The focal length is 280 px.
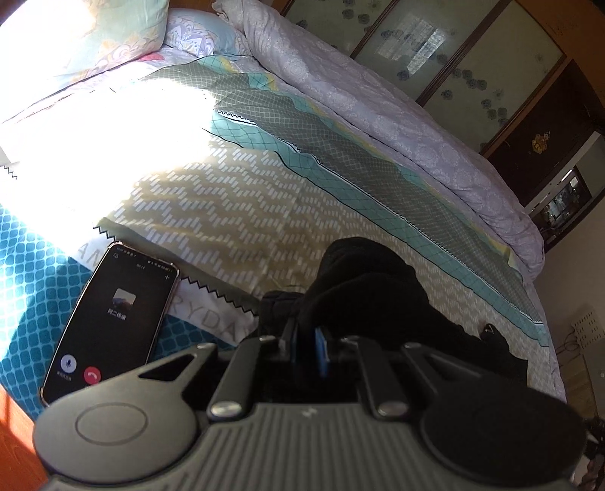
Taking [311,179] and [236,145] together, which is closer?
[236,145]

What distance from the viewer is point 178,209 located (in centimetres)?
29.4

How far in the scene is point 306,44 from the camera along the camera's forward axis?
39.06 inches

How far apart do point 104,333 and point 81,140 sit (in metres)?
0.284

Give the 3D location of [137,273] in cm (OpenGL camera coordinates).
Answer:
(-15.1, -1.1, -21.6)

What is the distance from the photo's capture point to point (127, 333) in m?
0.181

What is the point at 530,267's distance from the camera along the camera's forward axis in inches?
41.23

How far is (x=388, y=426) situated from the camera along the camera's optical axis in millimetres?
53

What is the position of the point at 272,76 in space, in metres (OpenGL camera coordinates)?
(-0.108, 0.528, -0.679)

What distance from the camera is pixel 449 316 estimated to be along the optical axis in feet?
1.472

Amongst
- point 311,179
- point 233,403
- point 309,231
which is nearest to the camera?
point 233,403

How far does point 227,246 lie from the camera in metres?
0.295

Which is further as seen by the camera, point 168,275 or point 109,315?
point 168,275

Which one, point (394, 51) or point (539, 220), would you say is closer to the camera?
point (394, 51)

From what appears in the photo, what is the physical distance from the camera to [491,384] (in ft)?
0.200

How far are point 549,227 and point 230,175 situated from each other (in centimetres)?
420.2

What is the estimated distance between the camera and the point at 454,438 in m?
0.045

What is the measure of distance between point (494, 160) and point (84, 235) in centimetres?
273.7

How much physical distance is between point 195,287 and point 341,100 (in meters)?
0.867

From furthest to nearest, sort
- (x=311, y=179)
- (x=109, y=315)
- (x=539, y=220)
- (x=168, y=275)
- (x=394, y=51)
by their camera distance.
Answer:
(x=539, y=220)
(x=394, y=51)
(x=311, y=179)
(x=168, y=275)
(x=109, y=315)

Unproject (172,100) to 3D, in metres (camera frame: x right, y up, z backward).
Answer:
(-0.256, 0.299, -0.419)

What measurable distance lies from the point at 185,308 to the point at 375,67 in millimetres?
2240

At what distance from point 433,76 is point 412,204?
1.756m
